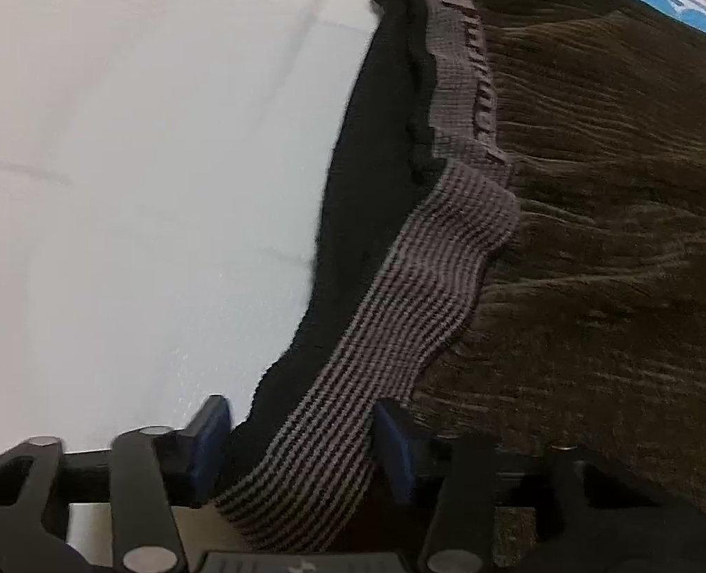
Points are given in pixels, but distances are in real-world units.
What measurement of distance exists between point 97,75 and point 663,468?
31.0cm

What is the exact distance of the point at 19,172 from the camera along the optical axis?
0.202 meters

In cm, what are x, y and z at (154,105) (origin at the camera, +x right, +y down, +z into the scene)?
(-9.3, -8.6, 22.2)

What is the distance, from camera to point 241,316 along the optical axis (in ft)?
0.621

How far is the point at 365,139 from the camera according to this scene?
0.213 meters

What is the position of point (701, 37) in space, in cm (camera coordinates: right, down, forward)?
(26.4, -18.1, 28.7)

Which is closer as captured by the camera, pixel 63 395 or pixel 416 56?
pixel 63 395

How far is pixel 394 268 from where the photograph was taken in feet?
0.557

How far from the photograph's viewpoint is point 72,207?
19.8cm

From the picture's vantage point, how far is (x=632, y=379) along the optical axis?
0.169 metres

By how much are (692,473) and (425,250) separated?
0.457 ft

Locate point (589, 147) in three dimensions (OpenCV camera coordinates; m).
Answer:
(0.114, -0.065, 0.222)

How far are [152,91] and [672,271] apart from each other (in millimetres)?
246

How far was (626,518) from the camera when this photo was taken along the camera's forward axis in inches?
2.61

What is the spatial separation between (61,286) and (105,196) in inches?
1.73

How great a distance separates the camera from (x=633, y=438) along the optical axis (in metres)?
0.162

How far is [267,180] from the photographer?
0.696 ft

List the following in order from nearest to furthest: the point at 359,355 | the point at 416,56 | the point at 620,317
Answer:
the point at 359,355 → the point at 620,317 → the point at 416,56

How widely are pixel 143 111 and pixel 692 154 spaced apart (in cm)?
27.9

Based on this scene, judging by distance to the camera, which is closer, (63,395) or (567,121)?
(63,395)

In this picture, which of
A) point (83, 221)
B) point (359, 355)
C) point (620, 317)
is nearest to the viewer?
point (359, 355)

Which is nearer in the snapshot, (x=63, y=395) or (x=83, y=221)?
(x=63, y=395)

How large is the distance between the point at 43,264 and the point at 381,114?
0.519ft
